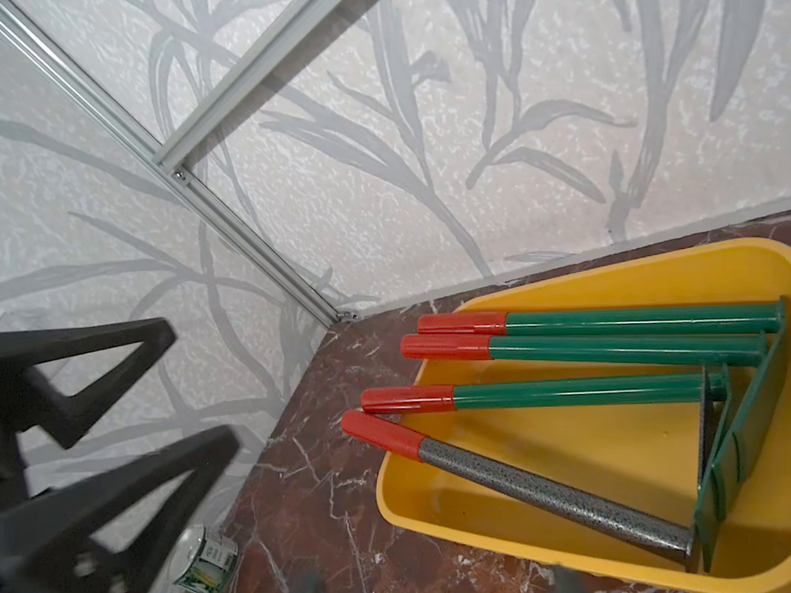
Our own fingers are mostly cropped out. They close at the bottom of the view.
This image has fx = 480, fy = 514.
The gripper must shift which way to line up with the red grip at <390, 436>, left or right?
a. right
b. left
b.
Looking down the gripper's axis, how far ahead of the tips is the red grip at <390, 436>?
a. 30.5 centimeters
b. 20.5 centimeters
a.
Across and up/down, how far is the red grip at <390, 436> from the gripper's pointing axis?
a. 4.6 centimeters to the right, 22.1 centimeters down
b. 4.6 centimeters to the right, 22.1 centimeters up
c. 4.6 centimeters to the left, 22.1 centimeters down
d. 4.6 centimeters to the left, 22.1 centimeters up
c.
